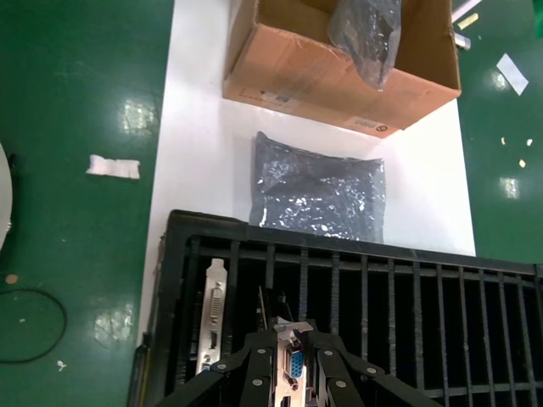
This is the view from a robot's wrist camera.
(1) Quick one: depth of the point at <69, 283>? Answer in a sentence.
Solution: The photo places the point at <69, 283> at a depth of 938 mm.
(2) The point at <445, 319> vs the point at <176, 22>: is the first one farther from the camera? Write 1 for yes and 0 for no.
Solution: 0
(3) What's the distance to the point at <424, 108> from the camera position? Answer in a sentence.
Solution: From the lens, the point at <424, 108> is about 499 mm away.
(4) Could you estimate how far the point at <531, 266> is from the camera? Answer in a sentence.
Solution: The range from the camera to the point at <531, 266> is 456 mm.
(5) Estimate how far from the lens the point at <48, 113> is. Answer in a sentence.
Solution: The distance from the camera to the point at <48, 113> is 1000 mm.
